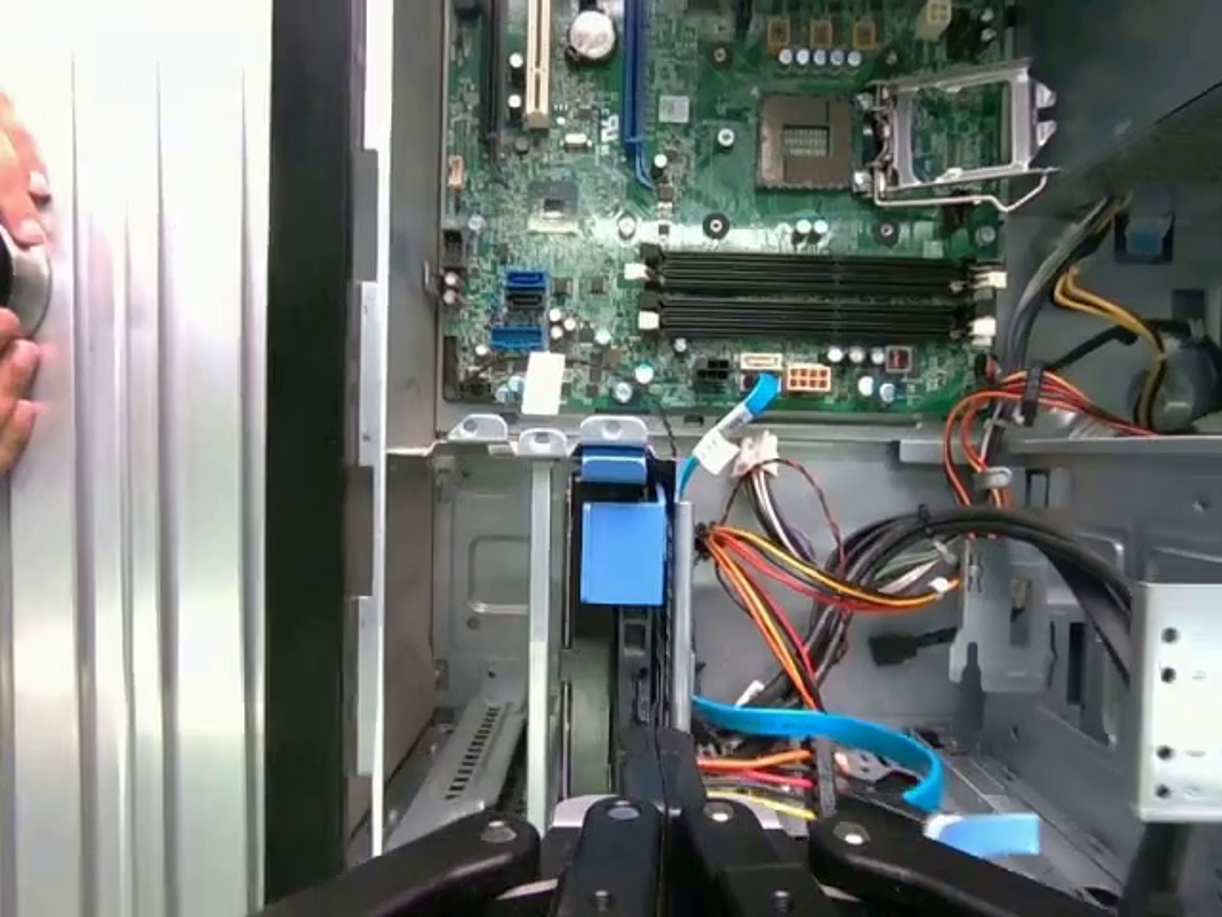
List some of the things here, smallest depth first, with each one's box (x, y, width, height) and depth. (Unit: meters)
1. blue plastic latch: [580, 447, 67, 38]; 0.188 m
2. perforated metal bracket: [1128, 583, 94, 238]; 0.189 m
3. perforated metal bracket: [579, 416, 70, 31]; 0.191 m
4. blue plastic latch: [580, 491, 86, 115]; 0.194 m
5. perforated metal bracket: [517, 428, 52, 32]; 0.194 m
6. perforated metal bracket: [447, 415, 63, 28]; 0.195 m
7. black cable bundle: [752, 506, 380, 201]; 0.241 m
8. perforated metal bracket: [386, 697, 139, 153]; 0.258 m
9. orange and yellow wire: [708, 541, 113, 168]; 0.278 m
10. orange and yellow wire: [943, 373, 212, 133]; 0.293 m
11. metal CPU socket bracket: [869, 59, 187, 153]; 0.326 m
12. black RAM slot: [655, 296, 315, 48]; 0.326 m
13. green motherboard: [437, 0, 569, 416]; 0.328 m

